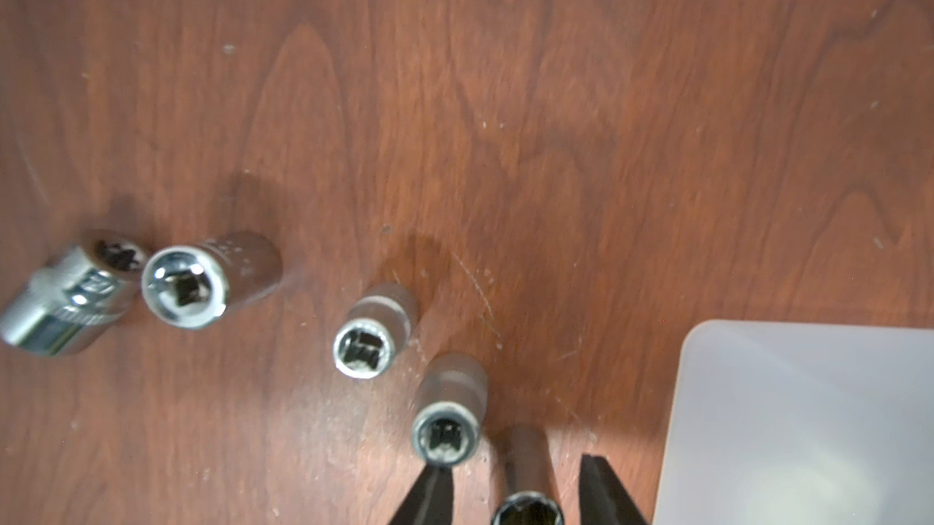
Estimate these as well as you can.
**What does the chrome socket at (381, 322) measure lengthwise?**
About 0.024 m.

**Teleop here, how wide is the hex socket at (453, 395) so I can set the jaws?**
It measures about 0.016 m.

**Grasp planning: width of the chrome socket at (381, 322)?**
I'd say 0.014 m.

